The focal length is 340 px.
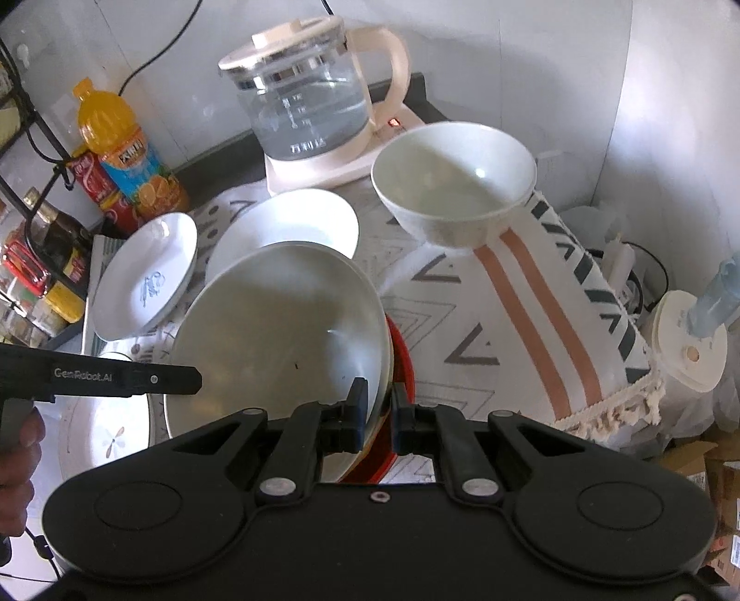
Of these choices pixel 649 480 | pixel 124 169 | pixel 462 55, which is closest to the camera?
pixel 649 480

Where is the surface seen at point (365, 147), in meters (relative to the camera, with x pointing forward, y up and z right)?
(0.408, 0.202, -0.019)

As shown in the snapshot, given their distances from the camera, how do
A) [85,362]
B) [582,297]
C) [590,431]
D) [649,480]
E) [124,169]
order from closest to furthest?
[649,480] → [85,362] → [590,431] → [582,297] → [124,169]

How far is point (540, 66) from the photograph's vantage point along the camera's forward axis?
514 millimetres

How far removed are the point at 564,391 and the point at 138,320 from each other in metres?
0.490

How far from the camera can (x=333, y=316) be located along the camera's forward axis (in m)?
0.204

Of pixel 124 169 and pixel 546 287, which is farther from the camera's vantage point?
pixel 124 169

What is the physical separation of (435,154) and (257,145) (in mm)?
305

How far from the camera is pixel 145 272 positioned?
421 mm

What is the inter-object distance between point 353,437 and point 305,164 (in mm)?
366

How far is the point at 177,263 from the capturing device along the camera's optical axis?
413mm

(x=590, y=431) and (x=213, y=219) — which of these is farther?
(x=213, y=219)

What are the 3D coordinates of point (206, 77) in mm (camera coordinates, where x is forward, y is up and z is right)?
(383, 340, -258)

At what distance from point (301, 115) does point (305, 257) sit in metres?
0.226

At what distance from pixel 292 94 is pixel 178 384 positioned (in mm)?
303

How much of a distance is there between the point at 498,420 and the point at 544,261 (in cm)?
26.4

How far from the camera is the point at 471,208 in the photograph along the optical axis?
0.354m

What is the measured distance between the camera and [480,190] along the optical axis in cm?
35.4

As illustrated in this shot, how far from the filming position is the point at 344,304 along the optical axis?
0.198 m

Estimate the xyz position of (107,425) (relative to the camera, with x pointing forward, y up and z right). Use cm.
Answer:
(30.0, -14.6, -33.0)

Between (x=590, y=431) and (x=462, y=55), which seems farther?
(x=462, y=55)

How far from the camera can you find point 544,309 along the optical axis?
0.283m

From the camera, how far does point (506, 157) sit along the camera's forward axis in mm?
309
